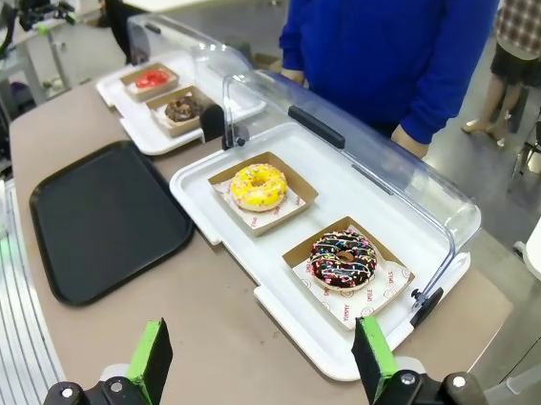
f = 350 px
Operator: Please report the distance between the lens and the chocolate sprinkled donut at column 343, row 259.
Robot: I'd say 0.459 m.
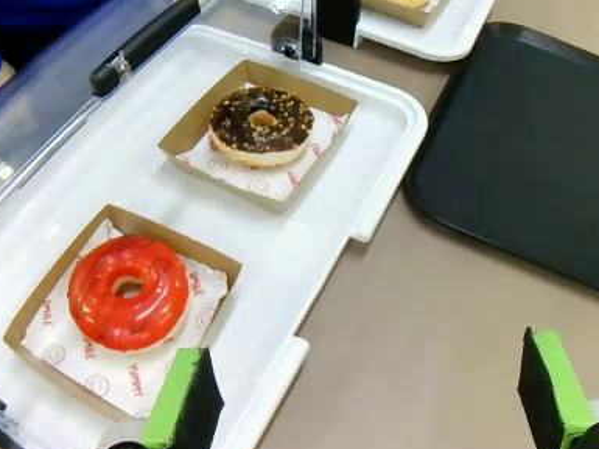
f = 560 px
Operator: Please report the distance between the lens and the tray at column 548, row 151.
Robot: I'd say 0.541 m.
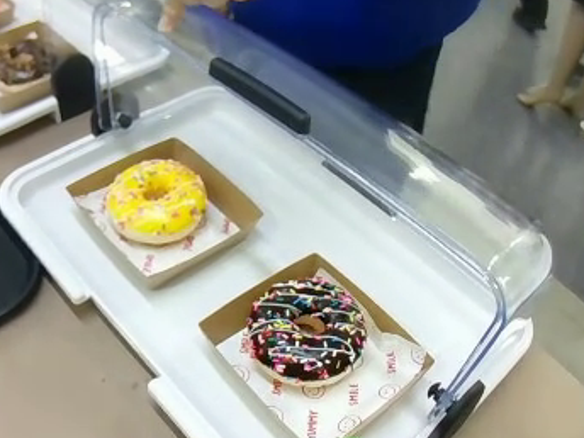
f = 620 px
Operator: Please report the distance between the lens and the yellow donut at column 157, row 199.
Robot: I'd say 0.558 m.
